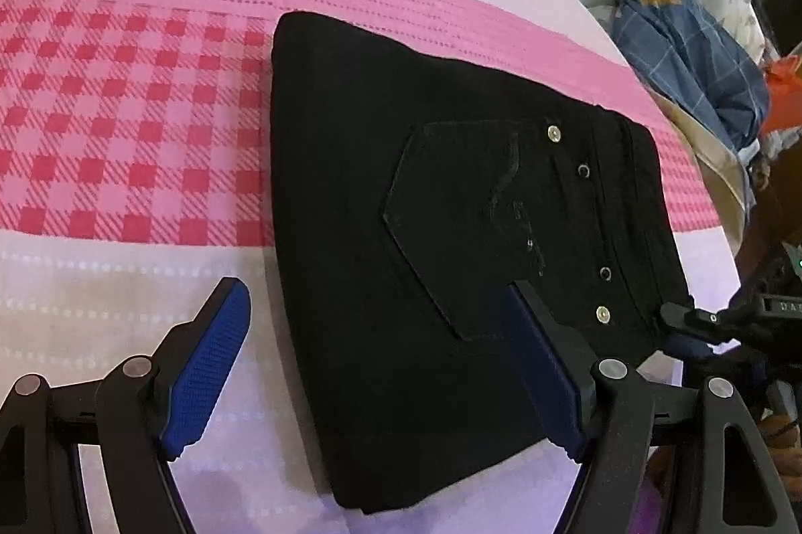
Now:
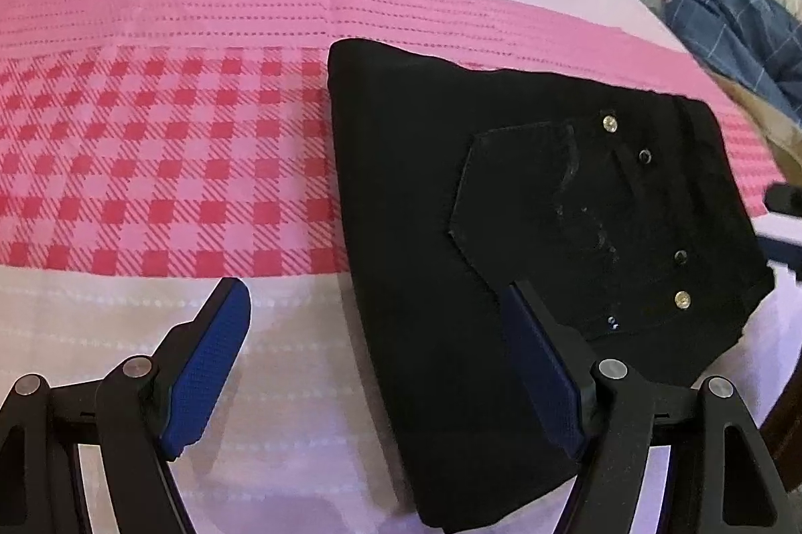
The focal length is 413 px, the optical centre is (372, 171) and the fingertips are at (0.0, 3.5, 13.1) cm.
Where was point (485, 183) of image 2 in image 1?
[419, 172]
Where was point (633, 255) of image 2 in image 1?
[560, 265]
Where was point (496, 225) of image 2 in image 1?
[426, 216]
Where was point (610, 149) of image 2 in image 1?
[549, 156]
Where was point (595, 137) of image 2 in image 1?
[537, 143]
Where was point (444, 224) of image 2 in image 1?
[379, 209]
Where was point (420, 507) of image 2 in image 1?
[335, 487]
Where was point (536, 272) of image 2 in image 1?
[462, 268]
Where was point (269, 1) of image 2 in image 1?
out of view
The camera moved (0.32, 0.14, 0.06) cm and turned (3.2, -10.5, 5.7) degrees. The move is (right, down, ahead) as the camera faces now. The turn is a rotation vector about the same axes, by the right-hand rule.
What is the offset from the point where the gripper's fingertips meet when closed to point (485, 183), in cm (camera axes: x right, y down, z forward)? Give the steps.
Same point in image 1: (419, 172)
Lens distortion: too large to triangulate
Depth by eye ~ 19.8 cm
Right of the camera ~ 5.6 cm
Down from the camera ~ 0.6 cm
From the fingertips = (right, down, depth) - fingertips = (5.6, 0.6, 19.8) - (0.0, 3.5, 13.1) = (5.6, -2.9, 6.7) cm
Is that point where the fingertips would close? no
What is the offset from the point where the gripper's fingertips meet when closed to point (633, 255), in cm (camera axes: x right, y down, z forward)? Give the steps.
Same point in image 1: (560, 265)
Lens distortion: too large to triangulate
Depth by eye ~ 19.1 cm
Right of the camera ~ 14.4 cm
Down from the camera ~ 4.6 cm
From the fingertips = (right, down, depth) - fingertips = (14.4, 4.6, 19.1) - (0.0, 3.5, 13.1) = (14.4, 1.1, 6.0) cm
Is that point where the fingertips would close? no
